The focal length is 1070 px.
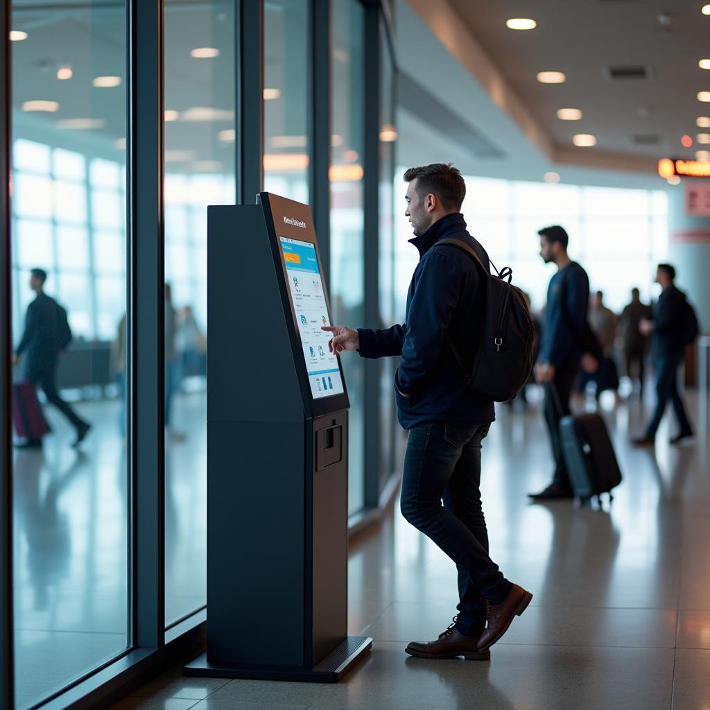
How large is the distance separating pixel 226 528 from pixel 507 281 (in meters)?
1.24

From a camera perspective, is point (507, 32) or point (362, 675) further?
point (507, 32)

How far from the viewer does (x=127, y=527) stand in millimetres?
3547

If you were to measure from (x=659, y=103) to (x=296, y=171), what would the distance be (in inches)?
350

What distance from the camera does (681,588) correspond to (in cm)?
469

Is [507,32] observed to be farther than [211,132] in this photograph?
Yes

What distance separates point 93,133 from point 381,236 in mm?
3219

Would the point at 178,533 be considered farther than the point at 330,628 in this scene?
Yes

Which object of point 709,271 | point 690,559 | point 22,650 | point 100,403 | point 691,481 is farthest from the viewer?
point 709,271

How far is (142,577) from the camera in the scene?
3.51 metres

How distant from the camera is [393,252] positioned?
29.0 feet

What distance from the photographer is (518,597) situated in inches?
142

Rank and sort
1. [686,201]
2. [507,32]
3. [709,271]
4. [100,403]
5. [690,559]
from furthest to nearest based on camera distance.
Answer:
1. [709,271]
2. [686,201]
3. [507,32]
4. [690,559]
5. [100,403]

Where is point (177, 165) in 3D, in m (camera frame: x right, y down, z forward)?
(-1.03, -1.10, 6.19)

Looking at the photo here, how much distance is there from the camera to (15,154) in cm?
349

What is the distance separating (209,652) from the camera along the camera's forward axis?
351 centimetres

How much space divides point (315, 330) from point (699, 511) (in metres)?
3.98

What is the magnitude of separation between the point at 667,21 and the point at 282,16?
15.9 feet

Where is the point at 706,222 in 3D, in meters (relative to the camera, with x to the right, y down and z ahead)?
(6.32, -2.39, 19.19)

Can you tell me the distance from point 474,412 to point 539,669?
2.93ft

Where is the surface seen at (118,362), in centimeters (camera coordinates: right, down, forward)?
(-83, 3, 373)

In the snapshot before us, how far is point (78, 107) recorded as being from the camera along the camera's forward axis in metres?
4.04

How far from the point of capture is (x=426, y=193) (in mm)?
3531
